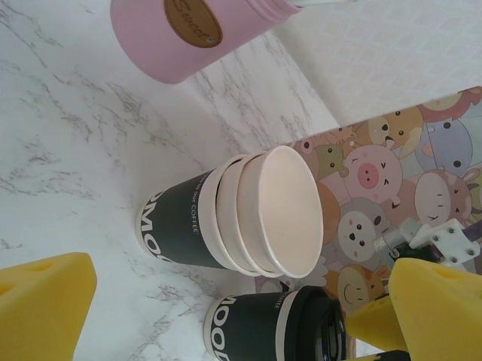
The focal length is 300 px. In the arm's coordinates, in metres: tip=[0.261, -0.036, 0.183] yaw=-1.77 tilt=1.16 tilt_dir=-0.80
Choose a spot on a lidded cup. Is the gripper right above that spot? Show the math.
Lidded cup: pixel (271, 331)
Where the gripper would land: (41, 274)
Error right in the image: about 0.145 m
Error up in the image: about -0.040 m
Image right, in the arm's axes = (cos(yaw), sin(yaw)) = (cos(-1.77), sin(-1.77)) = (-0.198, -0.980)
Image up, in the arm's axes = (-sin(yaw), cos(yaw)) = (0.980, -0.198)
Move = error right * image right + error up * image up = 0.145 * (-0.198, -0.980) + (-0.040) * (0.980, -0.198) = (-0.068, -0.134) m
Goal = tip + move = (0.261, -0.036) + (-0.068, -0.134) = (0.193, -0.170) m
Length of the move = sqrt((-0.068)^2 + (-0.134)^2) = 0.150 m
Lined up (within 0.02 m)? 0.150 >= 0.02, so no
